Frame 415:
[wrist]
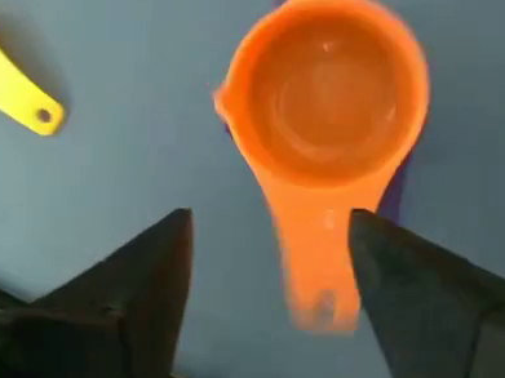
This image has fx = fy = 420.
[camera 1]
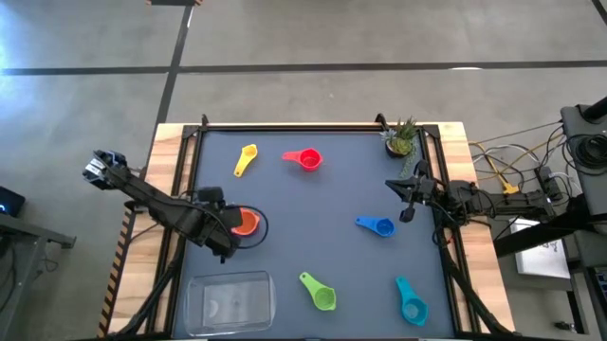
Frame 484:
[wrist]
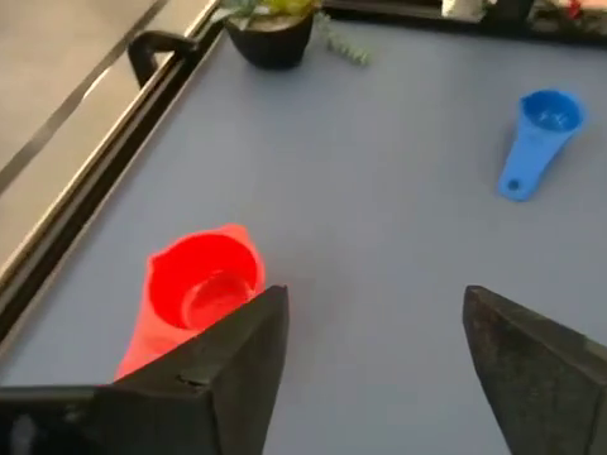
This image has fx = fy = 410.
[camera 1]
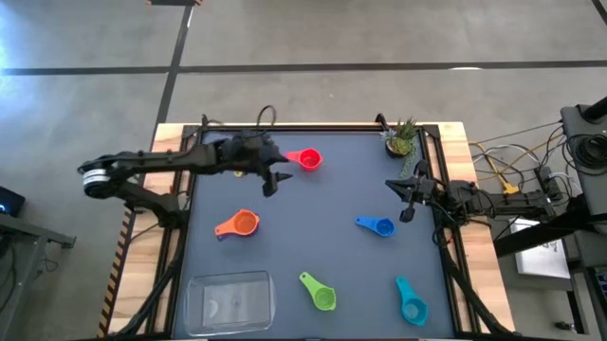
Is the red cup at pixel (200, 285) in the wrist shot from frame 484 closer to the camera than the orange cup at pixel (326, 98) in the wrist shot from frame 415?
No.
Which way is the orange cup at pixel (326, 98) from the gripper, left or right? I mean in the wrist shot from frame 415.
Right.
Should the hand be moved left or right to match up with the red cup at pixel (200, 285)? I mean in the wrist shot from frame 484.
Left.
